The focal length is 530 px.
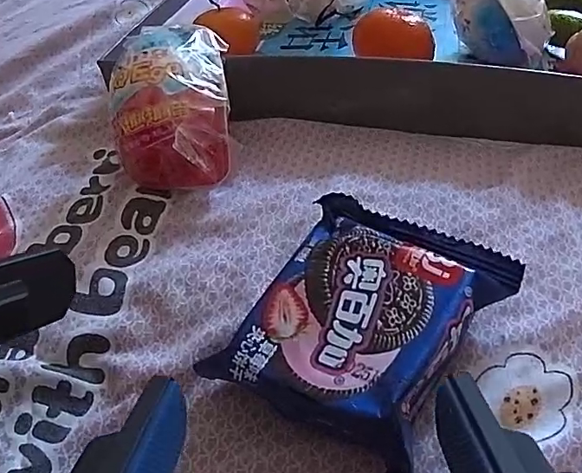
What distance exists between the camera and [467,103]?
217mm

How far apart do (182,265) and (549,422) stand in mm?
128

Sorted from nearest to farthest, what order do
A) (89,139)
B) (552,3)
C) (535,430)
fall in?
(535,430)
(89,139)
(552,3)

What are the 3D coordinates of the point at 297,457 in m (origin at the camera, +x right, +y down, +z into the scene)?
(0.001, 0.059, 0.134)

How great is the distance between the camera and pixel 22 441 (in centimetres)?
14.5

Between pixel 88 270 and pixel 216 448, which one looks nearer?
pixel 216 448

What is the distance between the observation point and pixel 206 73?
0.204m

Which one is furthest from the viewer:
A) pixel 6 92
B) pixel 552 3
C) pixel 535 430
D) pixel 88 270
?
pixel 6 92

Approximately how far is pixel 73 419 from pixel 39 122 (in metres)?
0.196

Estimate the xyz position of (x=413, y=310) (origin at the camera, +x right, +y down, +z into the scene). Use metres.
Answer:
(0.032, 0.019, 0.135)

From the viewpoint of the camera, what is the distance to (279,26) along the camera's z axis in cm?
32.6

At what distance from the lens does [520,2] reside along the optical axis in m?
0.225

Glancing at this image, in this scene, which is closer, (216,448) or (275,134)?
(216,448)

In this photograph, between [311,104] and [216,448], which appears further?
[311,104]

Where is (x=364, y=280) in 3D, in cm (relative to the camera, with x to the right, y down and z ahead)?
(2.0, 1.2, 14.4)

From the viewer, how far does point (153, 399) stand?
10.6 cm

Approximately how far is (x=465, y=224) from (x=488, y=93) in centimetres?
7.0

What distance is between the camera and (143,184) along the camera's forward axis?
0.706ft

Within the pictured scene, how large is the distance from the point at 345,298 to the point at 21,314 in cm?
8.2

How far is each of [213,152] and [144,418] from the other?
124 mm

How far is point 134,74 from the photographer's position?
19.7 centimetres

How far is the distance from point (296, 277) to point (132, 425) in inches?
2.63

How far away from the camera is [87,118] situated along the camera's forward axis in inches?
10.81
